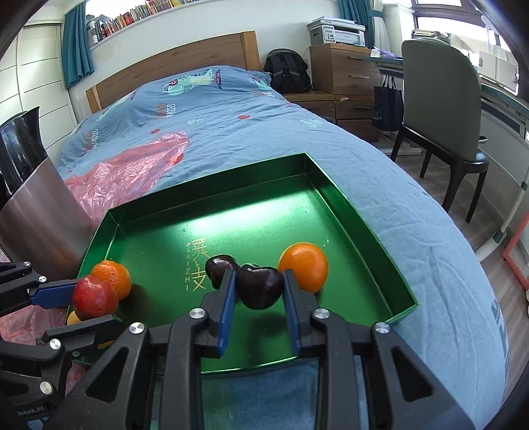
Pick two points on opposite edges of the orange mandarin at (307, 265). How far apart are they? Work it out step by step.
Physical span ≈ 3.7 cm
Opposite edges: (286, 248), (326, 281)
Span in pixels = sqrt((326 - 286)^2 + (281 - 248)^2) = 52 px
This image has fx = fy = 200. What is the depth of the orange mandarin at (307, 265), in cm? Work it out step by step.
Depth = focal length * physical span / span in pixels = 200 * 3.7 / 52 = 14.2 cm
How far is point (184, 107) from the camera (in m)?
0.929
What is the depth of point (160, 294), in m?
0.168
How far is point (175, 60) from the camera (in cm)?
113.7
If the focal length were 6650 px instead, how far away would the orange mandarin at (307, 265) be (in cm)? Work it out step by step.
Depth = focal length * physical span / span in pixels = 6650 * 3.7 / 52 = 473.2 cm
